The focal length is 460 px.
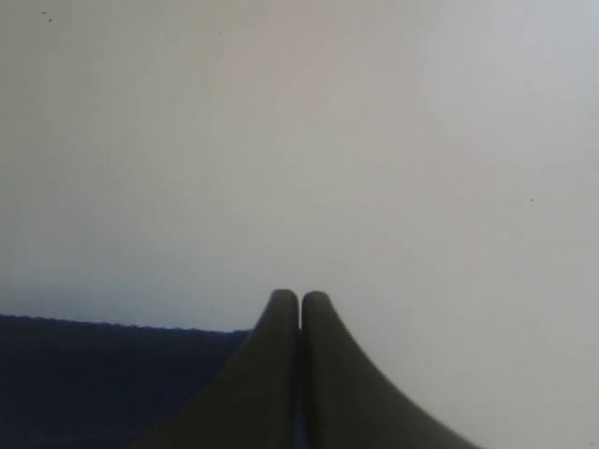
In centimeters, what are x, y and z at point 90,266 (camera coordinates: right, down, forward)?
(-11.9, 3.6, 26.7)

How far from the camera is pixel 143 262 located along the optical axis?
0.266 metres

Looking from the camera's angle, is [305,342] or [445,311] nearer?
[305,342]

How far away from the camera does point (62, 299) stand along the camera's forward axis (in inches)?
10.40

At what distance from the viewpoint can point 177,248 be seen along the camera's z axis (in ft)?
0.873

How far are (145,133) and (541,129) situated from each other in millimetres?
230

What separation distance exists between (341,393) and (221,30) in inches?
10.16

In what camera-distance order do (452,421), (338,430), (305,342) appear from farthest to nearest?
(452,421), (305,342), (338,430)

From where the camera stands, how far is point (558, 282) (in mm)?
251

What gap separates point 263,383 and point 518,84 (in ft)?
0.833

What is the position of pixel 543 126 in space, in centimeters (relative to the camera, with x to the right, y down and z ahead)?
(13.9, -4.4, 26.4)

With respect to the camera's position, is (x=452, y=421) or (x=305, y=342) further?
(x=452, y=421)

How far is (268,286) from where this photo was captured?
26.0 cm

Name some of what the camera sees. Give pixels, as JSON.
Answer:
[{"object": "towel", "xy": [113, 375]}]

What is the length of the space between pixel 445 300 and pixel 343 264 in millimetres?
58

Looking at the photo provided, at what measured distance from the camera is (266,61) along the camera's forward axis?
0.281 meters

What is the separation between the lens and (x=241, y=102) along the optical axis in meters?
0.278

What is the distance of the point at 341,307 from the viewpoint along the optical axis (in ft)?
0.839
